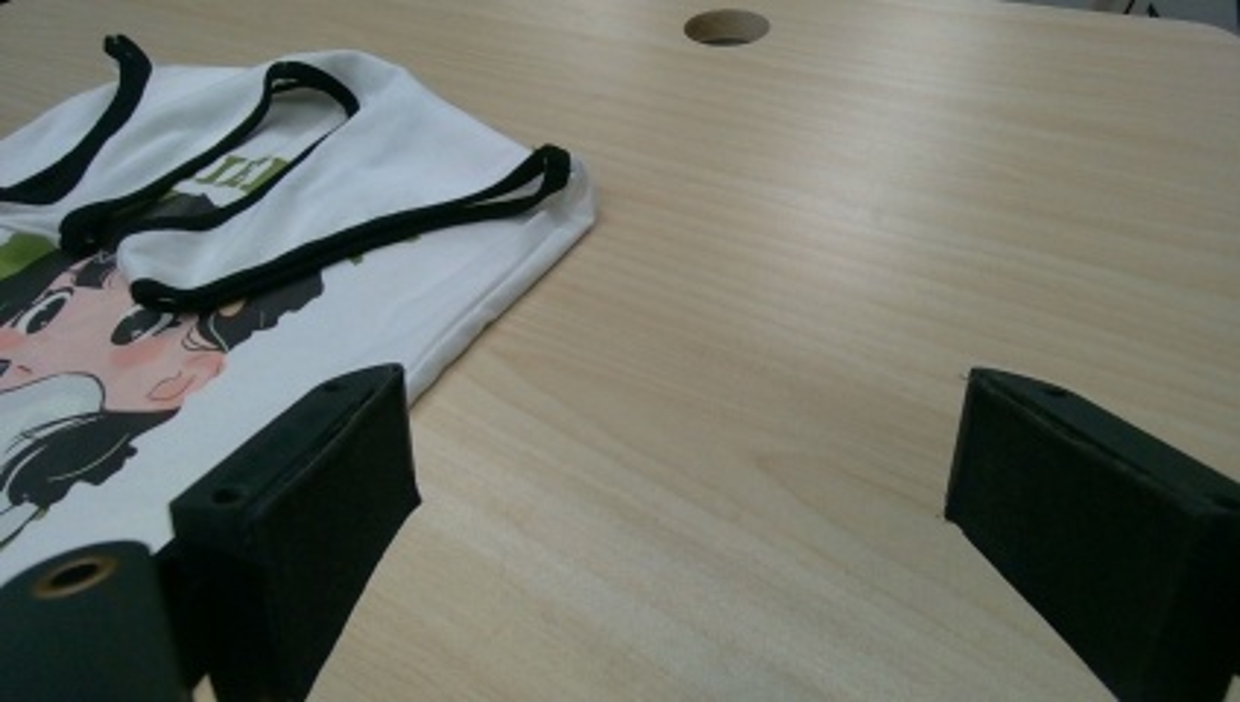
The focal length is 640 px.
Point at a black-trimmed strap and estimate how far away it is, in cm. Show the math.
Position in the image: (492, 203)
Opposite edges: (148, 306), (570, 168)
Size in the image = √((570 − 148)² + (306 − 168)²) = 444 px
Actual size ≈ 16.9 cm
Depth = focal length × actual size / size in the image = 640 × 16.9 / 444 = 24.4 cm
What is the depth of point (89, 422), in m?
0.213
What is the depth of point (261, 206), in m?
0.279
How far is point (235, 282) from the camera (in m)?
0.246
